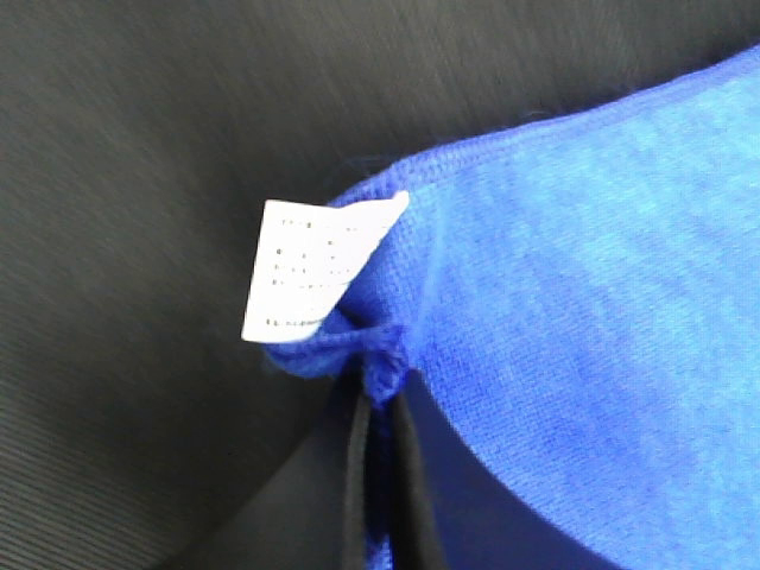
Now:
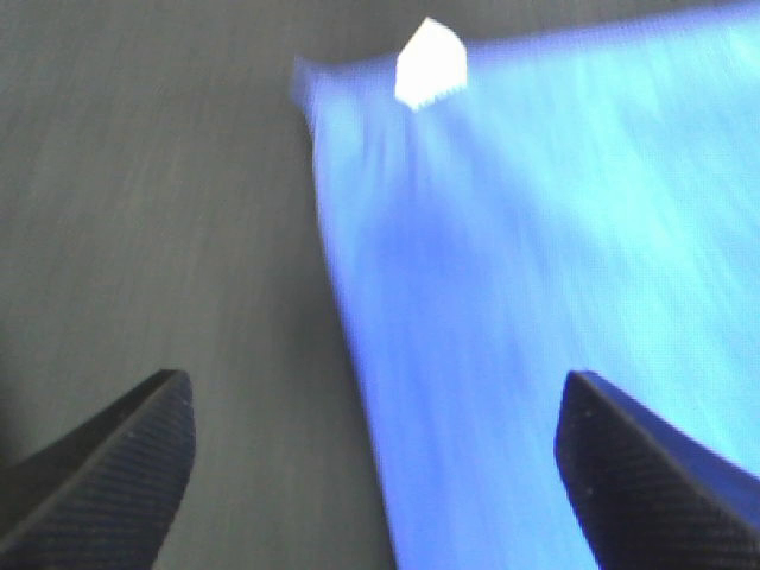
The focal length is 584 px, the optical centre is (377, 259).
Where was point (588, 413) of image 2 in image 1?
on the gripper
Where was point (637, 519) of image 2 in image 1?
on the gripper
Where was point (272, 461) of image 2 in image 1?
out of view
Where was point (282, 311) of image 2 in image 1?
out of view
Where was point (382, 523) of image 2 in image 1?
out of view
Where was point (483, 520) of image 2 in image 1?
out of view
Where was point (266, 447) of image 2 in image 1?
out of view
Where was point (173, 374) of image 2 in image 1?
on the gripper
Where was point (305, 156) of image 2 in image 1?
out of view
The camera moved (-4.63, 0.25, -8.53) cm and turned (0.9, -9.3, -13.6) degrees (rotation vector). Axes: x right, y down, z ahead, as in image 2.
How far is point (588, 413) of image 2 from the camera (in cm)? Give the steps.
In image 1: it moves with the camera, so can't triangulate
Depth by eye ≈ 10.7 cm
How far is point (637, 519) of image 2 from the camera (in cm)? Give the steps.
In image 1: it moves with the camera, so can't triangulate
Depth by eye ≈ 9.1 cm
